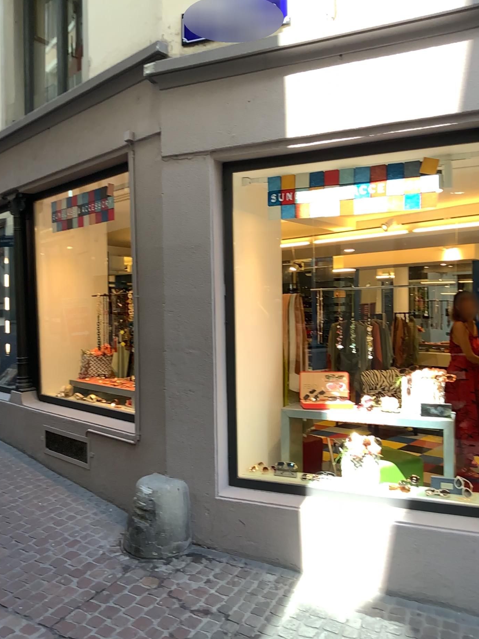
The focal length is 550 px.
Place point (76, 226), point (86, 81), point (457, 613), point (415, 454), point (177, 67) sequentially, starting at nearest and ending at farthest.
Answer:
point (457, 613) < point (177, 67) < point (415, 454) < point (86, 81) < point (76, 226)

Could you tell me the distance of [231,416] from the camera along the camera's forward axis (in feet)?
12.5

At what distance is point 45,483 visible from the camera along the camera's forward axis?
185 inches

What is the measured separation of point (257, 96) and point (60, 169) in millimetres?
2120

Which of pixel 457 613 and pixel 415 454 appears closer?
pixel 457 613

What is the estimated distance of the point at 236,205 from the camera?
12.6 feet

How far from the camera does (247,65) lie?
348cm

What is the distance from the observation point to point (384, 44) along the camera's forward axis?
317 cm

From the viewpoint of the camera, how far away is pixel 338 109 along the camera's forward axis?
129 inches

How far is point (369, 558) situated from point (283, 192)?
2323 millimetres

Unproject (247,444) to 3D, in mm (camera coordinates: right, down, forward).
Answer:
(56, 902, 3996)

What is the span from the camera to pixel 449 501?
10.7ft

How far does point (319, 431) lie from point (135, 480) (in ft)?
4.90

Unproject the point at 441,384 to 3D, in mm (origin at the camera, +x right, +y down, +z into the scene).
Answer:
(1388, 447, 3794)

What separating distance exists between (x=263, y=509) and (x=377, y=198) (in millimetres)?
2094

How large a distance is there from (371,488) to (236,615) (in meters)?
1.12

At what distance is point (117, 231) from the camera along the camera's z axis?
4.93m

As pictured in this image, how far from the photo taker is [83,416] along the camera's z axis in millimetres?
4771

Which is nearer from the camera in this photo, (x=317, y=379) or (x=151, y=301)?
(x=151, y=301)

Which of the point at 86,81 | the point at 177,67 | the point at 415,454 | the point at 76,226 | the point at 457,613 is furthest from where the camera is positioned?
the point at 76,226

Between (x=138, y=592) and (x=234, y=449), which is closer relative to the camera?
(x=138, y=592)

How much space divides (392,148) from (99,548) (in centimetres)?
315

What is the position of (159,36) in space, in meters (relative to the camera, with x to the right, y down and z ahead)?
(-0.55, -1.95, 3.81)
